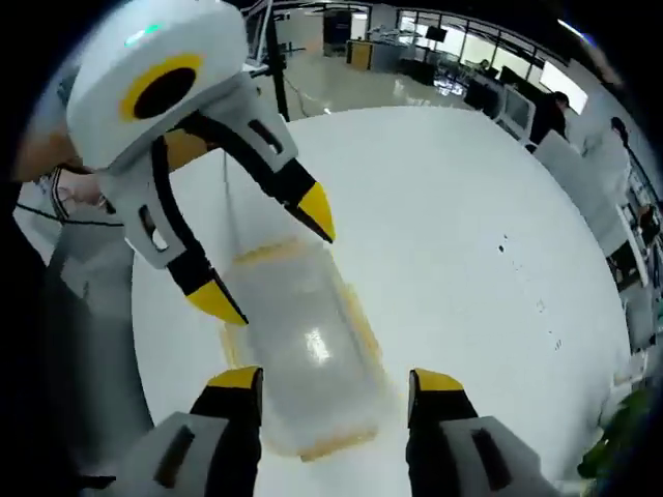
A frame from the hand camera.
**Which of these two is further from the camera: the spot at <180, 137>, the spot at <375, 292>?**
The spot at <180, 137>

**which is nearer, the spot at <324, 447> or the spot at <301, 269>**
The spot at <324, 447>

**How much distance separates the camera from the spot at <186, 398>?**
18.6 cm

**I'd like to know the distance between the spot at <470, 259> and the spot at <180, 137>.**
199.5 cm

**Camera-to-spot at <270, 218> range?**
30.3 cm

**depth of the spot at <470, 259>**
26.9 cm

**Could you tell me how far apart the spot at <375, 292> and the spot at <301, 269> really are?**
9.3 cm

